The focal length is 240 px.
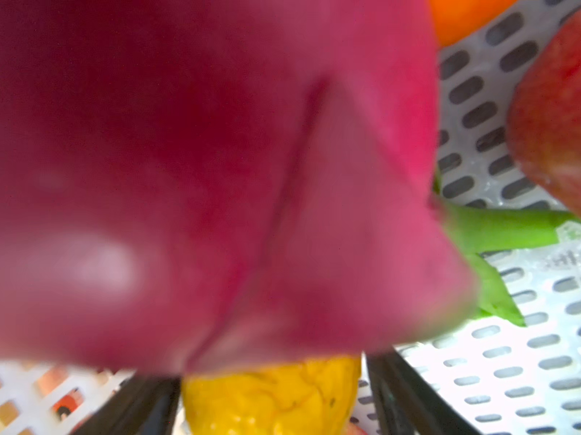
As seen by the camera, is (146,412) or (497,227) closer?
(146,412)

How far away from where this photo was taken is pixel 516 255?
101mm

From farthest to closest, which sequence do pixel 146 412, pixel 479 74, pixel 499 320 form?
pixel 499 320, pixel 479 74, pixel 146 412

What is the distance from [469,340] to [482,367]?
14 mm

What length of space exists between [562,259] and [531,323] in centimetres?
2.7

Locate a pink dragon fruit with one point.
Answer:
[187, 180]

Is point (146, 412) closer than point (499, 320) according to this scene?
Yes

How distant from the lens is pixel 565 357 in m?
0.107

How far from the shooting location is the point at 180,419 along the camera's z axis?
117 mm

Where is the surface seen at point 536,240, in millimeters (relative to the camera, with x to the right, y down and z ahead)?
(87, 7, 93)

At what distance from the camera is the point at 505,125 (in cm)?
8.9

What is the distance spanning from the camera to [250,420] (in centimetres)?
6.8

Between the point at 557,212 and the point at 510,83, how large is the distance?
4.6 centimetres

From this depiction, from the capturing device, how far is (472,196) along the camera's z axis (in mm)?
100

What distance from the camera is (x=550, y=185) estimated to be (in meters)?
0.077

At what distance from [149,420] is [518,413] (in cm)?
15.2

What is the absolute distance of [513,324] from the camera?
109 mm

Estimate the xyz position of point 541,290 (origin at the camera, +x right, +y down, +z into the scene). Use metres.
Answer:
(0.097, 0.027, 0.102)
